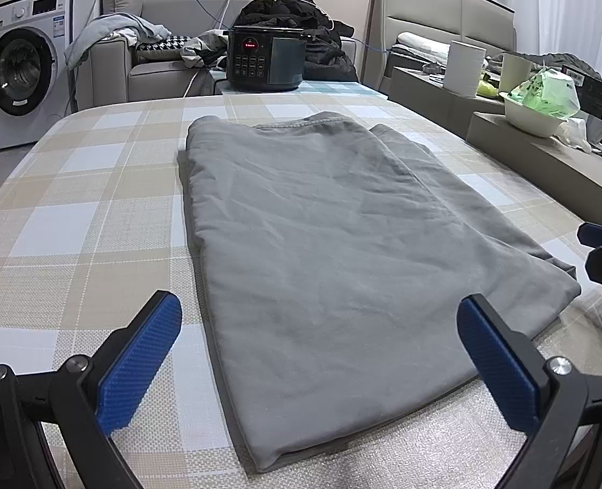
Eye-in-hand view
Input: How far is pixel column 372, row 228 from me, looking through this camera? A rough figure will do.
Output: 29 centimeters
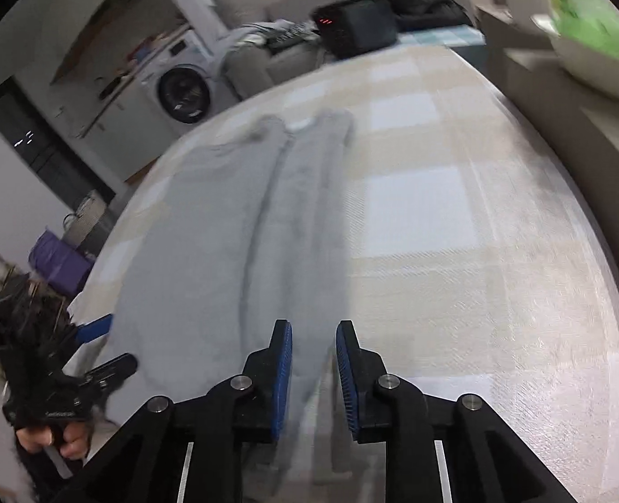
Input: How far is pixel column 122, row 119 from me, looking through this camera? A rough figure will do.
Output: 189 centimeters
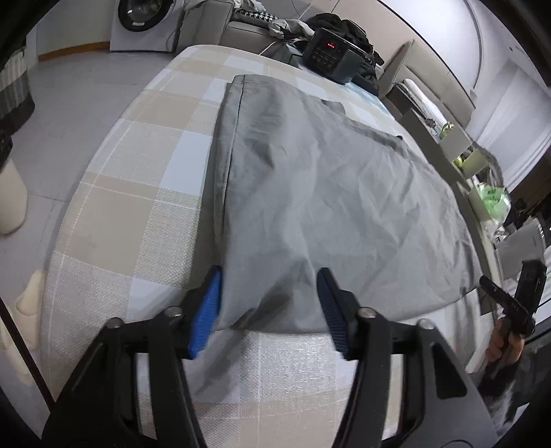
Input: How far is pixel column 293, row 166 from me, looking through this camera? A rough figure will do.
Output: 22 centimeters
